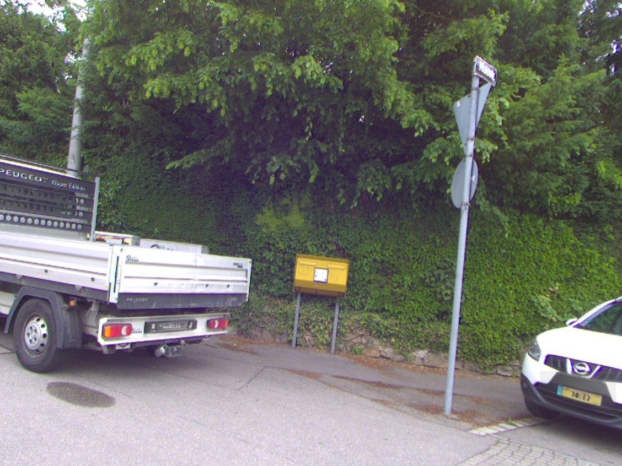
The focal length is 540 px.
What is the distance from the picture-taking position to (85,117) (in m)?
9.53

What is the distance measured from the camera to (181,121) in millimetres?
8751

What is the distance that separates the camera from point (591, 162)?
29.8 feet

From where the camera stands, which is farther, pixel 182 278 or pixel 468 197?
pixel 468 197

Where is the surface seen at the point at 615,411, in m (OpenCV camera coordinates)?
(3.08, 1.76, 5.75)

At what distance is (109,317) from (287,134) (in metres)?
4.32

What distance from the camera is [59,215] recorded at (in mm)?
7274

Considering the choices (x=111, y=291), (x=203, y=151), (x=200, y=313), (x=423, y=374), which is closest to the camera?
(x=111, y=291)

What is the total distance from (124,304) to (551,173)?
290 inches

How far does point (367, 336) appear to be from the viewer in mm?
9141

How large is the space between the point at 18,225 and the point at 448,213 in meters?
6.46

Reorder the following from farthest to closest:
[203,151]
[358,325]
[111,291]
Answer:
[358,325] > [203,151] > [111,291]

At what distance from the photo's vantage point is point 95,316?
5.24 metres

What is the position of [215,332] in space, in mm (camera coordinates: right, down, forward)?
(-1129, 1125, 6296)

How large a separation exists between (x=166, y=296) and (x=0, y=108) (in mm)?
6993

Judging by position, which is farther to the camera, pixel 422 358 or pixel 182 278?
pixel 422 358

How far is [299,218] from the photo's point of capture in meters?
9.05

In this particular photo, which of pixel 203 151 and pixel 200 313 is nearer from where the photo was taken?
pixel 200 313

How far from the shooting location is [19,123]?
9893 millimetres

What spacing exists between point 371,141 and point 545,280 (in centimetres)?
375

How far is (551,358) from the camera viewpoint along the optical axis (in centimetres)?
619

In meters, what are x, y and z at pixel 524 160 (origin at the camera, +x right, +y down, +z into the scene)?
(3.07, -1.02, 8.23)

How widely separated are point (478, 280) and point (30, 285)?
671cm
